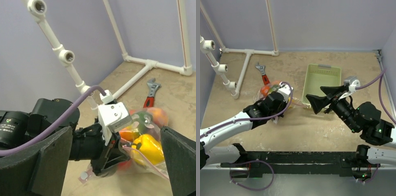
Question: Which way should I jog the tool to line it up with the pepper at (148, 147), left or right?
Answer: right

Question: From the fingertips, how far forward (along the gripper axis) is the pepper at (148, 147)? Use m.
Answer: 0.133 m

